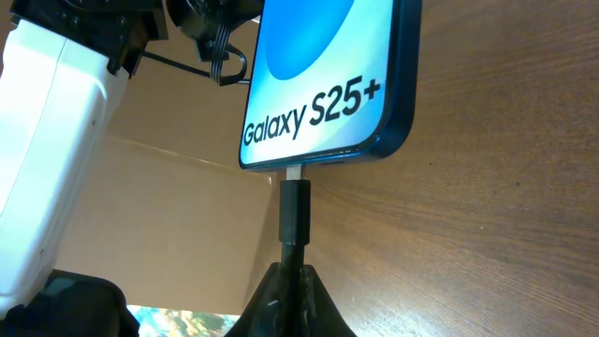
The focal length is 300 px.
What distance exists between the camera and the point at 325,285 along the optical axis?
51.3 centimetres

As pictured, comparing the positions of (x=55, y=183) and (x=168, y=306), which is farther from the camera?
(x=168, y=306)

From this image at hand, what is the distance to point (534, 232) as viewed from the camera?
24.8 cm

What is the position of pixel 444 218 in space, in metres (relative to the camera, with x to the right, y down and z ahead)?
(0.162, 0.056, 0.332)

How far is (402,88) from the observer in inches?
2.55

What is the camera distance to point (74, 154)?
0.201m

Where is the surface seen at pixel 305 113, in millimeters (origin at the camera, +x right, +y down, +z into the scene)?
(3, -15, 87)

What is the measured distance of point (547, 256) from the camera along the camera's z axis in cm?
23.6

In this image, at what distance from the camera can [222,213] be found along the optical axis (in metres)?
0.853

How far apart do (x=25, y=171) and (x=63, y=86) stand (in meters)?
0.059

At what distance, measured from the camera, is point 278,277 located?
82 mm

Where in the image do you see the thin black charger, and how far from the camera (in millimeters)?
[295, 211], 96 millimeters

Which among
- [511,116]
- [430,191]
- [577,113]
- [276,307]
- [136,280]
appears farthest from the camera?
[136,280]

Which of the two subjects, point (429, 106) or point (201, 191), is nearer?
point (429, 106)

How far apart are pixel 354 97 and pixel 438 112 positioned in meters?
0.354

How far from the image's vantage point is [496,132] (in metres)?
0.302

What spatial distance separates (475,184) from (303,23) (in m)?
0.282

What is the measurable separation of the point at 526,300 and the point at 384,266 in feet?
0.568
